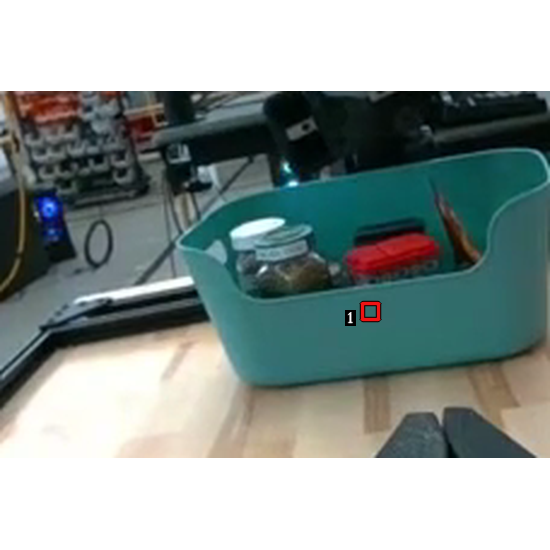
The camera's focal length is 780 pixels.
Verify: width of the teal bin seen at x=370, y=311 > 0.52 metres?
Nope.
